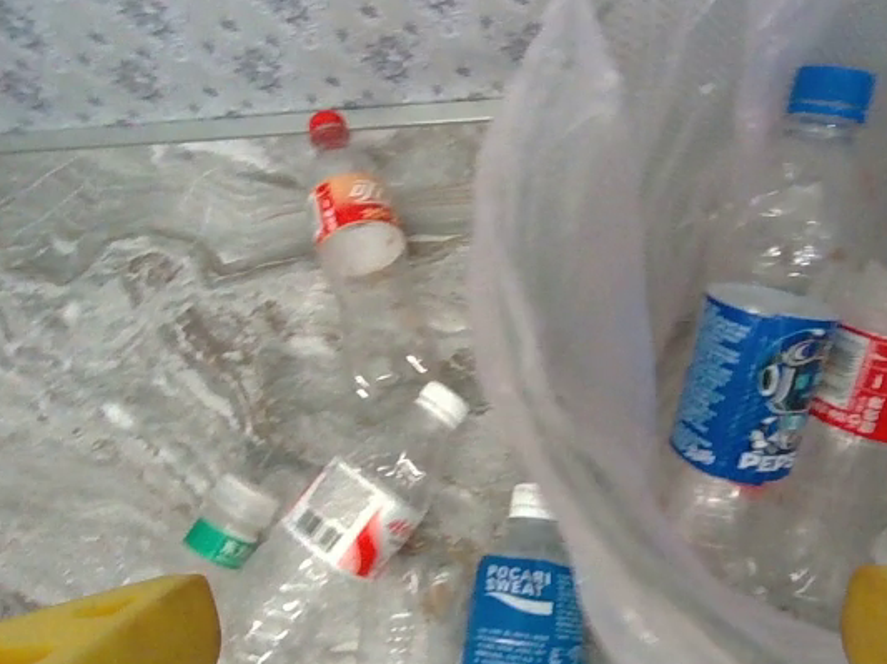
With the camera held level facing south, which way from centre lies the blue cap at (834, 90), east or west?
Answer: West.
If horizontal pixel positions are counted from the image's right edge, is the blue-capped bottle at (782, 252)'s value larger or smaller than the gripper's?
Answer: Smaller.
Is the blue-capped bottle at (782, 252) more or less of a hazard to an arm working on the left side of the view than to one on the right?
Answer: Less.
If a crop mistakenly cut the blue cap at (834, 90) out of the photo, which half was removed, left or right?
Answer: Right.
